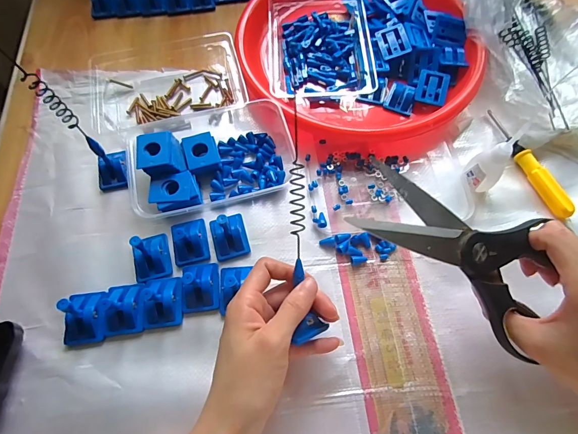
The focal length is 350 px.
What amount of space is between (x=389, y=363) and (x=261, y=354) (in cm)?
13.2

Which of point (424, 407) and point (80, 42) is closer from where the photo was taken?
point (424, 407)

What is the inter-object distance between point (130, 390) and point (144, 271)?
10.3 cm

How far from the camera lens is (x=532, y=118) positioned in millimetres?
372

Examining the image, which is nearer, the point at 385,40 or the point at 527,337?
the point at 527,337

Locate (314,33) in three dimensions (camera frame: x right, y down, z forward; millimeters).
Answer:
(34, -240, 455)

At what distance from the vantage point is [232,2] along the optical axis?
1.696 ft

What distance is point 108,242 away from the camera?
35.9cm

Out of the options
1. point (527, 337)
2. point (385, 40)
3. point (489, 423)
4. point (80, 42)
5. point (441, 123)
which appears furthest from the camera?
point (80, 42)

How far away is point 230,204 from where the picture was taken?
0.378m

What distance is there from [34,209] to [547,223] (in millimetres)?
488

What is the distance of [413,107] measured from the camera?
0.427 m

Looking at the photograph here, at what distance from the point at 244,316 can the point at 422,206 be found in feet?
0.495

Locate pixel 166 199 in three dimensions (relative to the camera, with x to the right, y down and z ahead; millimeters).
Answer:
(-123, -18, 356)

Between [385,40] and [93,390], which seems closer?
[93,390]

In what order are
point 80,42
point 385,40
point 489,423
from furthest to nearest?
point 80,42
point 385,40
point 489,423

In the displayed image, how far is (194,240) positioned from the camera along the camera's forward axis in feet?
1.132

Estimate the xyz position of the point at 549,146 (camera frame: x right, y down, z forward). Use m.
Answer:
(0.297, -0.081, 0.393)

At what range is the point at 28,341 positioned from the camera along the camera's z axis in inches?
12.72

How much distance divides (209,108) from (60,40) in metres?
0.254

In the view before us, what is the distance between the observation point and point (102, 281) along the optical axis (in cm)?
34.2

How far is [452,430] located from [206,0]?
59.4 cm

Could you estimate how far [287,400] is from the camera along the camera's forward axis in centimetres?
29.2
